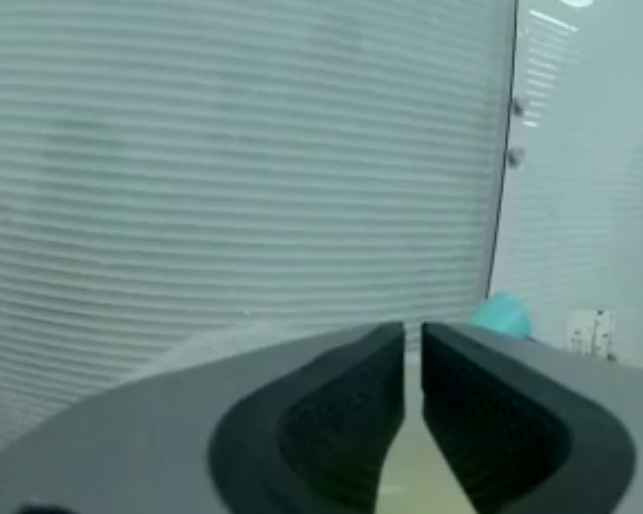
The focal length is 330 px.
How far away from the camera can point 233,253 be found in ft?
1.623

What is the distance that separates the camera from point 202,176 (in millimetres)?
452

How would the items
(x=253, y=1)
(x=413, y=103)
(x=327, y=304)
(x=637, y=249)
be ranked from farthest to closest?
(x=637, y=249), (x=327, y=304), (x=413, y=103), (x=253, y=1)

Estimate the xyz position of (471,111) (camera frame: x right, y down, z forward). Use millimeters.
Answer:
(242, -235, 474)

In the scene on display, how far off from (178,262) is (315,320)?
218mm

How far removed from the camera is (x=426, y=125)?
1.551 feet

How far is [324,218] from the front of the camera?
19.66 inches

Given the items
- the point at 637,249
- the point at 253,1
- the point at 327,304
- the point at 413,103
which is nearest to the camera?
the point at 253,1

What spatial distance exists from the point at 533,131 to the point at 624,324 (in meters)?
0.673

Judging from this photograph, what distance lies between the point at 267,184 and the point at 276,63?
169mm

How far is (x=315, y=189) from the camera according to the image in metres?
0.482

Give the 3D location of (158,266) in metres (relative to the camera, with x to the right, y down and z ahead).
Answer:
(-0.229, 0.021, 0.483)

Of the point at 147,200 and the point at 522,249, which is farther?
the point at 522,249

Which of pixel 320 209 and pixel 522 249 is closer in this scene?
pixel 320 209

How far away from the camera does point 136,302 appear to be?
49.4 cm

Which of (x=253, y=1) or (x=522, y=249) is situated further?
(x=522, y=249)

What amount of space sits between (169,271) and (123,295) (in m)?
0.081

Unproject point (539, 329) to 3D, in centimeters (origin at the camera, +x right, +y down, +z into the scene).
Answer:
(45.6, 18.1, 63.9)

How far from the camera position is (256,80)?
0.418m

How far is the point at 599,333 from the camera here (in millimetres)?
413

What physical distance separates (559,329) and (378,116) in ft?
2.061

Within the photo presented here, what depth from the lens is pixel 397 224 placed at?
1.709ft

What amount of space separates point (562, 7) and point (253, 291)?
2.523ft
